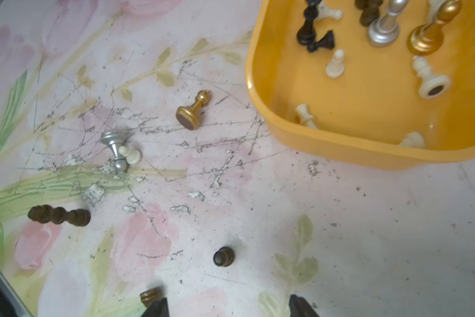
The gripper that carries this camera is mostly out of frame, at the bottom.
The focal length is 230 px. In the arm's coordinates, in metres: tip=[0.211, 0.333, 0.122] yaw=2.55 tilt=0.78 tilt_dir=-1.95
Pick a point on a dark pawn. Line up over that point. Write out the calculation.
Dark pawn: at (223, 257)
Going straight down, the gripper lands at: (251, 283)
Gap right in the image ≈ -0.019 m
Gap up in the image ≈ 0.020 m
Image right, in the arm's axes = (cos(yaw), sin(yaw)) = (cos(2.55), sin(2.55)) = (-0.830, 0.558)
Image up, in the arm's axes = (-sin(yaw), cos(yaw)) = (-0.558, -0.830)
Move = gap right * image right + gap up * image up = -0.019 * (-0.830, 0.558) + 0.020 * (-0.558, -0.830) = (0.005, -0.027) m
Goal = tip + move = (0.211, 0.333) + (0.005, -0.027) = (0.216, 0.306) m
Distance to move = sqrt(0.005^2 + (-0.027)^2) = 0.027 m
Already lined up (within 0.02 m)? 0.027 >= 0.02, so no
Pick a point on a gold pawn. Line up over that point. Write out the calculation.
Gold pawn: at (193, 110)
Going straight down, the gripper lands at: (251, 283)
Gap right in the image ≈ -0.050 m
Gap up in the image ≈ 0.148 m
Image right, in the arm's axes = (cos(yaw), sin(yaw)) = (cos(2.55), sin(2.55)) = (-0.830, 0.558)
Image up, in the arm's axes = (-sin(yaw), cos(yaw)) = (-0.558, -0.830)
Move = gap right * image right + gap up * image up = -0.050 * (-0.830, 0.558) + 0.148 * (-0.558, -0.830) = (-0.041, -0.151) m
Goal = tip + move = (0.211, 0.333) + (-0.041, -0.151) = (0.170, 0.182) m
Distance to move = sqrt((-0.041)^2 + (-0.151)^2) = 0.156 m
Already lined up (within 0.02 m)? 0.156 >= 0.02, so no
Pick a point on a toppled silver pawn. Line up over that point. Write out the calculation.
Toppled silver pawn: at (112, 146)
Going straight down, the gripper lands at: (251, 283)
Gap right in the image ≈ -0.139 m
Gap up in the image ≈ 0.120 m
Image right, in the arm's axes = (cos(yaw), sin(yaw)) = (cos(2.55), sin(2.55)) = (-0.830, 0.558)
Image up, in the arm's axes = (-sin(yaw), cos(yaw)) = (-0.558, -0.830)
Move = gap right * image right + gap up * image up = -0.139 * (-0.830, 0.558) + 0.120 * (-0.558, -0.830) = (0.048, -0.177) m
Goal = tip + move = (0.211, 0.333) + (0.048, -0.177) = (0.259, 0.156) m
Distance to move = sqrt(0.048^2 + (-0.177)^2) = 0.183 m
Already lined up (within 0.02 m)? 0.183 >= 0.02, so no
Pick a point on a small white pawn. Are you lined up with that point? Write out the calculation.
Small white pawn: at (130, 154)
Going straight down, the gripper lands at: (251, 283)
Gap right in the image ≈ -0.121 m
Gap up in the image ≈ 0.114 m
Image right, in the arm's axes = (cos(yaw), sin(yaw)) = (cos(2.55), sin(2.55)) = (-0.830, 0.558)
Image up, in the arm's axes = (-sin(yaw), cos(yaw)) = (-0.558, -0.830)
Move = gap right * image right + gap up * image up = -0.121 * (-0.830, 0.558) + 0.114 * (-0.558, -0.830) = (0.037, -0.162) m
Goal = tip + move = (0.211, 0.333) + (0.037, -0.162) = (0.248, 0.171) m
Distance to move = sqrt(0.037^2 + (-0.162)^2) = 0.166 m
Lined up (within 0.02 m)? 0.166 >= 0.02, so no
